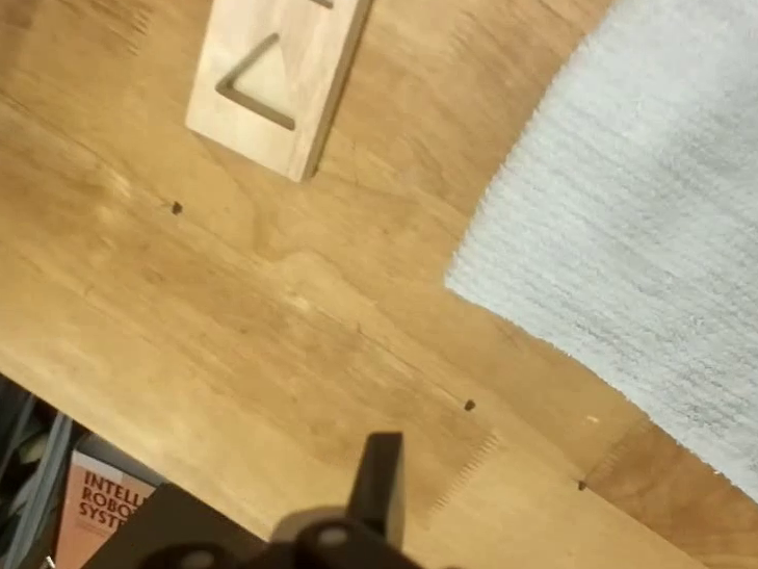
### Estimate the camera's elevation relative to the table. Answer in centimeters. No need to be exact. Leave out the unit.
30

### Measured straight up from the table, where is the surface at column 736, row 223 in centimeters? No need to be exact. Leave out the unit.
0

